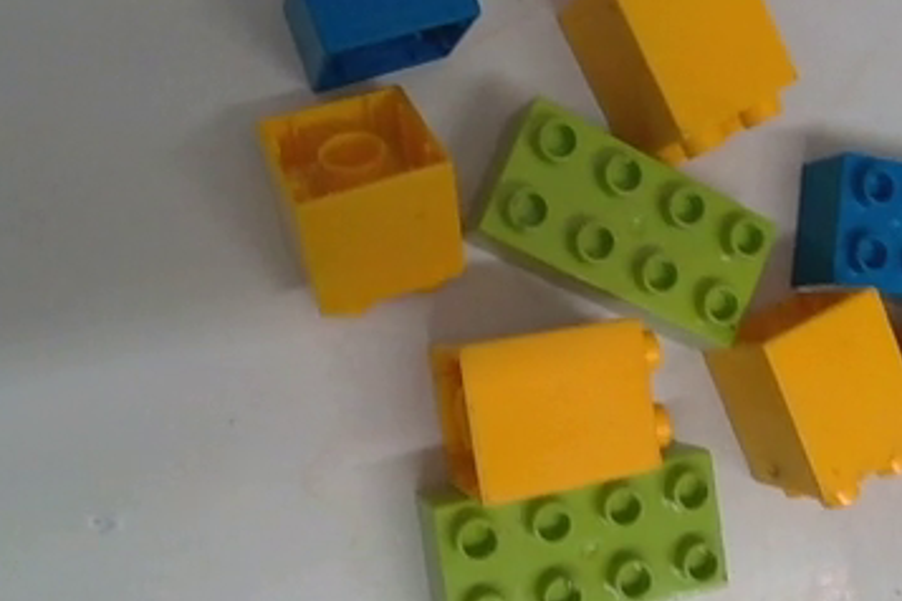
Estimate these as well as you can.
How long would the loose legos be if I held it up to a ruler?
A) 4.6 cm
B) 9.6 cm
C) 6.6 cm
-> A
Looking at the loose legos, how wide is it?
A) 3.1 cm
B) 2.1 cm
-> A
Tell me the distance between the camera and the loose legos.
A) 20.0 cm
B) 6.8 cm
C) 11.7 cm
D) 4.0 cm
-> A
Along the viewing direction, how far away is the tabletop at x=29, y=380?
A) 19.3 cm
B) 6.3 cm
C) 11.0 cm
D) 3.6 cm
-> A
